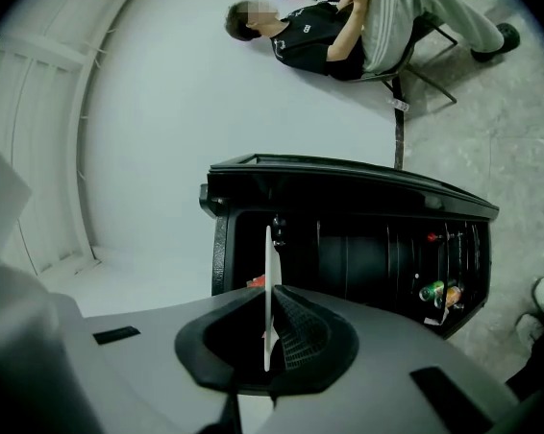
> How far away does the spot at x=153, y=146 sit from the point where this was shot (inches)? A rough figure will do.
I'd estimate 29 inches.
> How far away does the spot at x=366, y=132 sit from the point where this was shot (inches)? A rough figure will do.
I'd estimate 30 inches.
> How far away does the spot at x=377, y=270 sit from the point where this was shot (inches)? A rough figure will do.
I'd estimate 20 inches.
